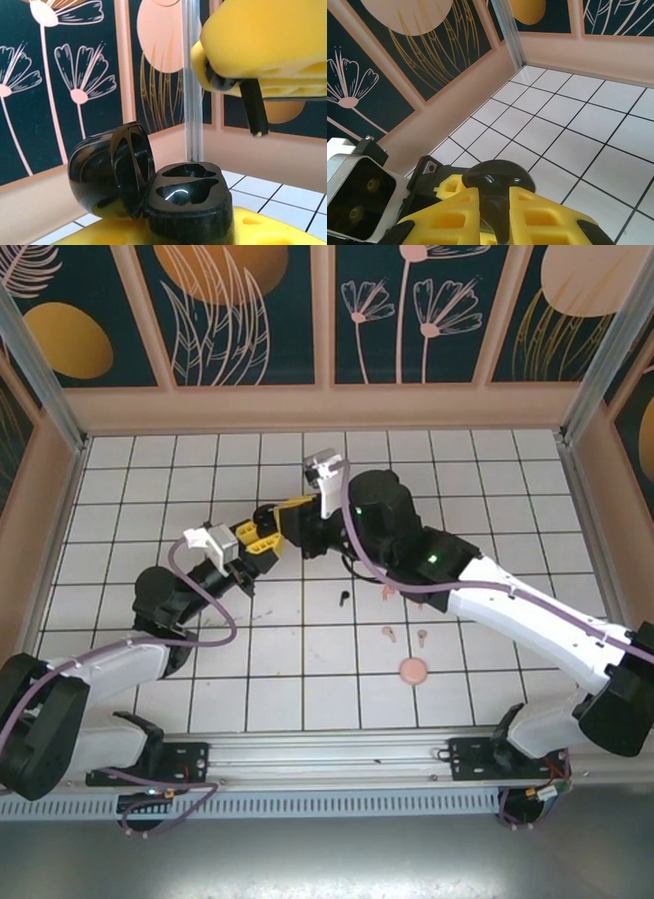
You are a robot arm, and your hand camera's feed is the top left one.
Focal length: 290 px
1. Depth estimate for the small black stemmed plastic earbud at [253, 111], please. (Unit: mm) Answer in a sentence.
In camera coordinates, the small black stemmed plastic earbud at [253, 111] has a depth of 88 millimeters.
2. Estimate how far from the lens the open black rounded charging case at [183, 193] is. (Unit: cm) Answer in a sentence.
From where the picture was taken, the open black rounded charging case at [183, 193] is about 7.5 centimeters away.
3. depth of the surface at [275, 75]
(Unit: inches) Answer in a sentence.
Measured from the camera, the surface at [275, 75] is 3.0 inches away.
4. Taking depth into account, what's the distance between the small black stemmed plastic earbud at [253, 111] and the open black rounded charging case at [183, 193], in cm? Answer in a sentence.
The distance separating the small black stemmed plastic earbud at [253, 111] and the open black rounded charging case at [183, 193] is roughly 3.4 centimeters.
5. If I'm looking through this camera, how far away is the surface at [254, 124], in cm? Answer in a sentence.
The surface at [254, 124] appears at a camera distance of 8.8 centimeters.
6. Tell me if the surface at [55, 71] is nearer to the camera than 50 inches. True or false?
true
